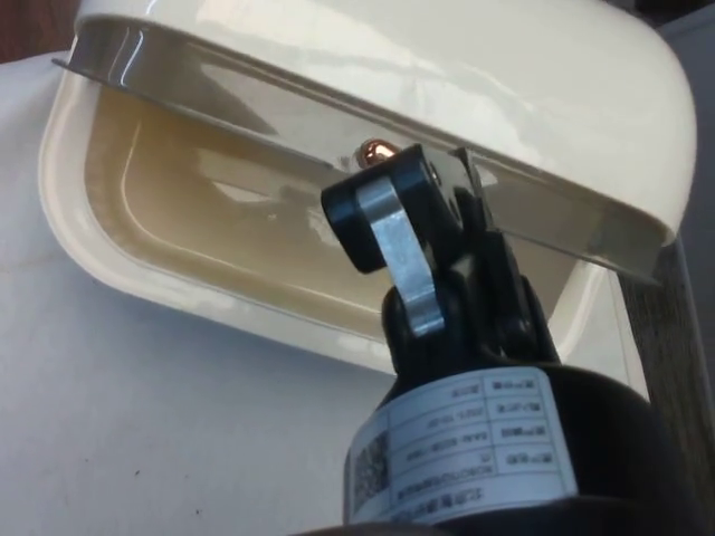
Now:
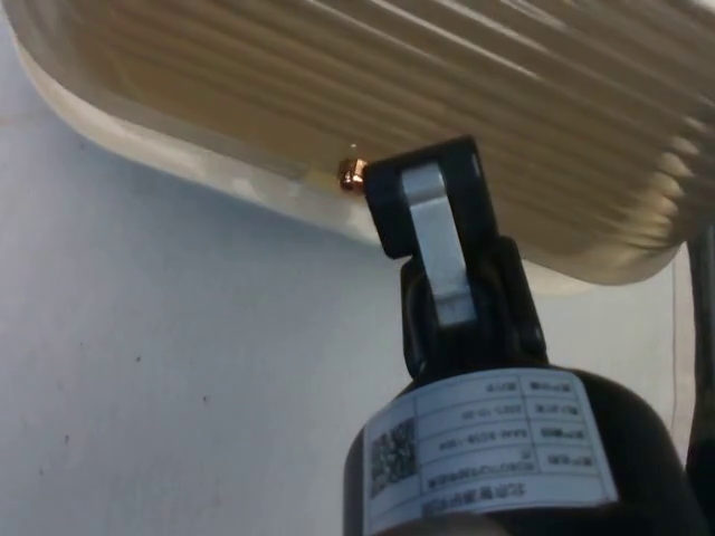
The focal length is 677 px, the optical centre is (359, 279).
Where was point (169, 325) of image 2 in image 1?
[166, 437]
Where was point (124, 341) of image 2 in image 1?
[125, 453]
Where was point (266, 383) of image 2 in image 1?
[255, 491]
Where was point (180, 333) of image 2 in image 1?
[176, 444]
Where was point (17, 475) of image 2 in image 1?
out of view
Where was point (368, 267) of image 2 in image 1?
[345, 377]
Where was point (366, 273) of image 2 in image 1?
[345, 382]
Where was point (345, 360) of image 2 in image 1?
[329, 466]
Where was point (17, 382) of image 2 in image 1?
[28, 495]
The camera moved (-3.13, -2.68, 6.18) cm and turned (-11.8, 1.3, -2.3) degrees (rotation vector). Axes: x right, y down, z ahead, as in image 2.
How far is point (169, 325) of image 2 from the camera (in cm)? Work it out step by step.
Match in image 1: (166, 437)
Lens distortion: small
With the camera's turn undone = (166, 437) rotated by (11.8, -1.3, 2.3) degrees = (151, 287)
Parallax in y = 287 − 325 = -38 px
Pixels from centre = 287 − 279 = 8 px
Depth = (focal length × move down − pixels from centre × move ahead) ÷ parallax = (677 × (-2.68) − 8 × 6.18) ÷ (-38) = (-1814.36 − 49.44) ÷ (-38) = -1863.8 ÷ (-38) = 49.0 cm
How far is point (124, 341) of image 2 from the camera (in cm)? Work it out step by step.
Match in image 1: (125, 453)
Lens distortion: small
With the camera's turn undone = (125, 453) rotated by (11.8, -1.3, 2.3) degrees = (111, 301)
Parallax in y = 301 − 341 = -40 px
Pixels from centre = 301 − 279 = 22 px
Depth = (focal length × move down − pixels from centre × move ahead) ÷ parallax = (677 × (-2.68) − 22 × 6.18) ÷ (-40) = (-1814.36 − 135.96) ÷ (-40) = -1950.32 ÷ (-40) = 48.8 cm
